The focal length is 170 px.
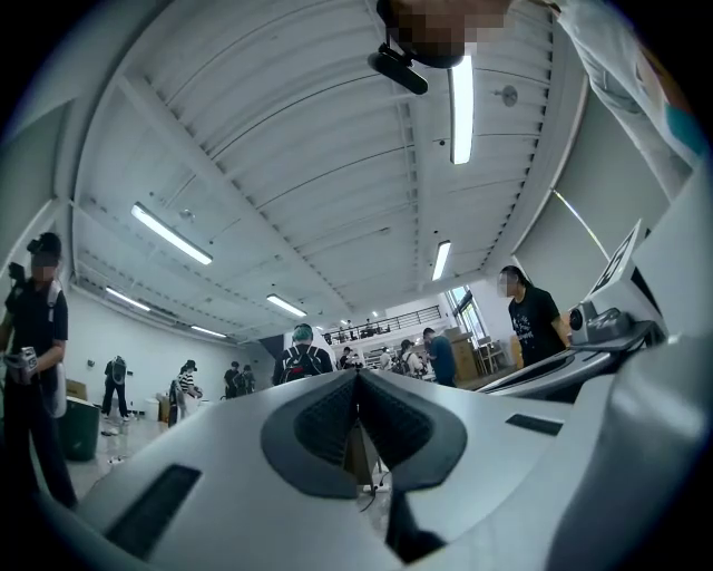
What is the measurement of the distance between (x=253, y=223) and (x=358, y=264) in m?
1.839

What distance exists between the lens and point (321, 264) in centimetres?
284.4

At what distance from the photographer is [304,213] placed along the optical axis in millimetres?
1900

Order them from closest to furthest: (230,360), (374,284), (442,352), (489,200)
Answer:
(489,200) < (442,352) < (374,284) < (230,360)

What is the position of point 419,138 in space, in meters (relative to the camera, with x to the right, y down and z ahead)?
(0.597, -1.389, 1.204)

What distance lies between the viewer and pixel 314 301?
159.39 inches

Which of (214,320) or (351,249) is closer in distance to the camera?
(351,249)

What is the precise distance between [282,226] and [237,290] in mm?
1999

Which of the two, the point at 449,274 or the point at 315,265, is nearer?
the point at 315,265

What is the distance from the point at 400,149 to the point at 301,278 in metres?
2.545

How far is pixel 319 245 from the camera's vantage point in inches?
96.16

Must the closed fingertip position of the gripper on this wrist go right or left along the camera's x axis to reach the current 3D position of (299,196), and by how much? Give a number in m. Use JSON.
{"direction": "left", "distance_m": 0.631}

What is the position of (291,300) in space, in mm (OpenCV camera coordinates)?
(-1490, 289, 3794)

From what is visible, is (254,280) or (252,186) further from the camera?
(254,280)

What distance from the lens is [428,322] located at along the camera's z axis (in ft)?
16.442

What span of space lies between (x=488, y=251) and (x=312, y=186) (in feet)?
12.794

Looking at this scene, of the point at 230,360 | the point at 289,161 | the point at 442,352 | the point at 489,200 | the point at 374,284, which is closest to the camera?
the point at 289,161

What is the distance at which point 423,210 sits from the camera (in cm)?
197.9

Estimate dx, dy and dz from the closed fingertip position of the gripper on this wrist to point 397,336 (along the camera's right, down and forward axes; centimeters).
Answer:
(127.7, 141.7, 485.0)

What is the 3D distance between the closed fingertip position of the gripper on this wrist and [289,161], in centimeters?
187.5

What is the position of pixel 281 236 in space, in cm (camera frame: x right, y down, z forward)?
(-99.5, -69.3, 211.8)

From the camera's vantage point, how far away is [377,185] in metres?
1.722

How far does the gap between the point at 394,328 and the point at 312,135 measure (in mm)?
4969

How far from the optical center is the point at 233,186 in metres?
1.366

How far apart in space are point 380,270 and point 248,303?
307.6 centimetres

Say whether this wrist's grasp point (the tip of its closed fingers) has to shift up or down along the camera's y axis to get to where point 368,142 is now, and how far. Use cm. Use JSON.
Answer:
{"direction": "up", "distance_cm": 142.8}

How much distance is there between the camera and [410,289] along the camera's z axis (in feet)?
14.172
